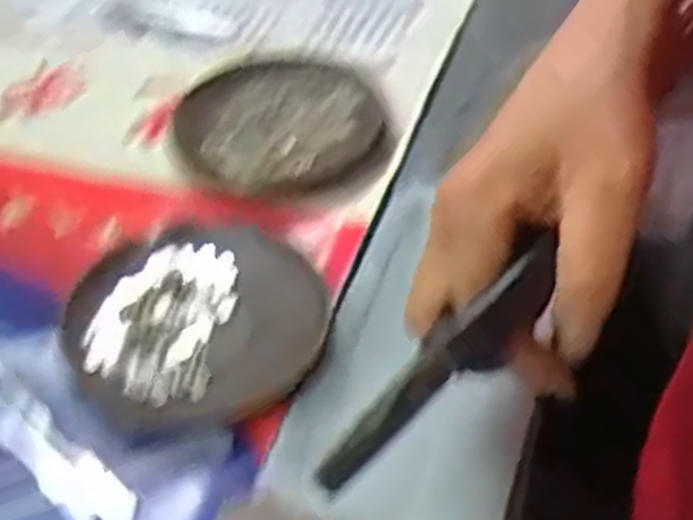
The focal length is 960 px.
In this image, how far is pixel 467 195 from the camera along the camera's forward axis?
316mm

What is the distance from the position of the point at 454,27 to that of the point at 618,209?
30.9cm

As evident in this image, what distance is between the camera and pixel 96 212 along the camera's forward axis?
1.624 ft

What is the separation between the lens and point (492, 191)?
1.027 ft

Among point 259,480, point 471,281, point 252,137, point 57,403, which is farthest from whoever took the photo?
point 252,137

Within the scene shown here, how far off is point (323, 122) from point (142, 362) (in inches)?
6.94

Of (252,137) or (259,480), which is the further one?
(252,137)

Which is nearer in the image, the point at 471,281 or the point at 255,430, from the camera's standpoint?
the point at 471,281

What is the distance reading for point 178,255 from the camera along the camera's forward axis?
0.443m

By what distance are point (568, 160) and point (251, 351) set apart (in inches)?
6.62

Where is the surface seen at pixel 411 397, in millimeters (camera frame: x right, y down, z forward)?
(20, 43, 300)

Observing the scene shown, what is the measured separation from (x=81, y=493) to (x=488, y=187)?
0.661 feet

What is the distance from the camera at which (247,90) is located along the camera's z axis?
1.780ft

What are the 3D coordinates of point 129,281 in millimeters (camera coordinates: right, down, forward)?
(-98, 10, 434)

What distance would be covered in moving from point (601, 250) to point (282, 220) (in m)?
0.200

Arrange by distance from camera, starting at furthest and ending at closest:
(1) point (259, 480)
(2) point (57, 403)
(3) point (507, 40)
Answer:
(3) point (507, 40)
(2) point (57, 403)
(1) point (259, 480)

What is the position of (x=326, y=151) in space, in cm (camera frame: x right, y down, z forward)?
(-1.0, -5.7, 50.4)

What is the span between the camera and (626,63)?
12.80 inches

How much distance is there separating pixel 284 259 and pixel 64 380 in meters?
0.114

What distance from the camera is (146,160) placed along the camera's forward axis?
1.802ft

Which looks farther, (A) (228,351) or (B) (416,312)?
(A) (228,351)

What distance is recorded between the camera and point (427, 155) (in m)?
0.512

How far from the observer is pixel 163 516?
364mm
